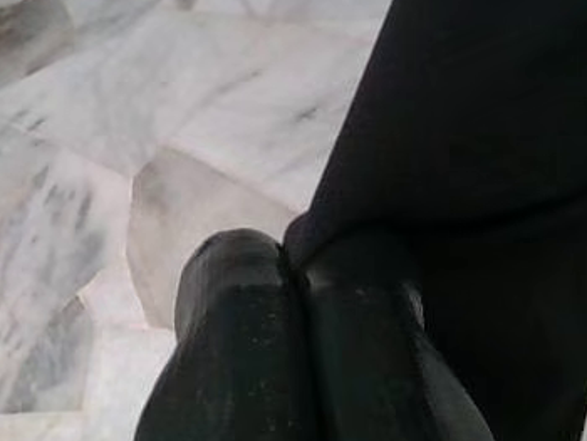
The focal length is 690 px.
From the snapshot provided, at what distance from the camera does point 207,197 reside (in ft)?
3.344

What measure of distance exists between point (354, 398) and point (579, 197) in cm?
6.0

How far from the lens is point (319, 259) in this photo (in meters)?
0.081

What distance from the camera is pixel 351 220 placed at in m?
0.093

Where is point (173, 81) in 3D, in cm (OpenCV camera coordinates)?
(-21.1, -24.3, 119.2)

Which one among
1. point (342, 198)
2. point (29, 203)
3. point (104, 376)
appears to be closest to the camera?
point (342, 198)

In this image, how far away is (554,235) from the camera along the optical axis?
106 mm

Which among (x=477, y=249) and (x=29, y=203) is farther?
(x=29, y=203)

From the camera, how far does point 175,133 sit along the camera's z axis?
1.118 m

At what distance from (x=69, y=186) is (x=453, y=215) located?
111.4 cm

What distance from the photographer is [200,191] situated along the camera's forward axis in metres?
1.029

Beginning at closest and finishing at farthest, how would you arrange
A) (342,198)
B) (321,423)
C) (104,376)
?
(321,423) → (342,198) → (104,376)

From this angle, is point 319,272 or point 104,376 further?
point 104,376

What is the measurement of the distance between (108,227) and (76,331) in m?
0.174

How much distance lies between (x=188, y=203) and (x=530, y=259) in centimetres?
93.8

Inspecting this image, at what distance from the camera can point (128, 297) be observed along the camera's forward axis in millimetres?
966

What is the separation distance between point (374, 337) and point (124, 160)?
1101 mm

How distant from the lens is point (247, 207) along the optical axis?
98.4 cm

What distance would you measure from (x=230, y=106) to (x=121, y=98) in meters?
0.234

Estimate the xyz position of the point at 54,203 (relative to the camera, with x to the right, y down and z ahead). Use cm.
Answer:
(-40.1, -2.7, 112.4)

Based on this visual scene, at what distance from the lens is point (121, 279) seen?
0.987m

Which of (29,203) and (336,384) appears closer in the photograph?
(336,384)

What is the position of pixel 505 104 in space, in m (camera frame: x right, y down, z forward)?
(0.028, -0.015, 0.092)
